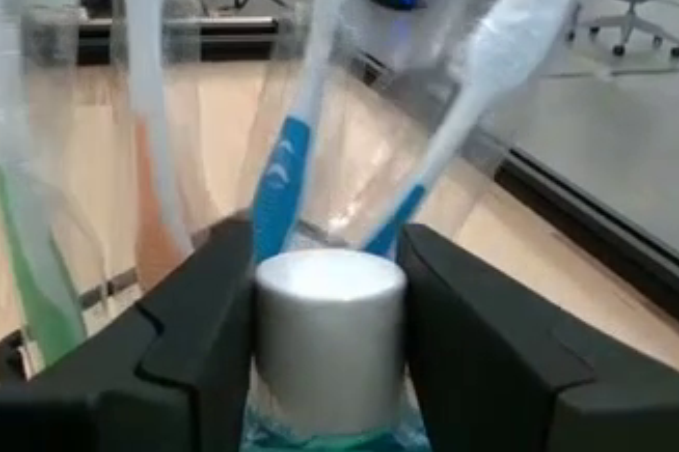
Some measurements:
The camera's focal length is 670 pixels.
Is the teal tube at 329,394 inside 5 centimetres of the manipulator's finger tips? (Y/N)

Y.

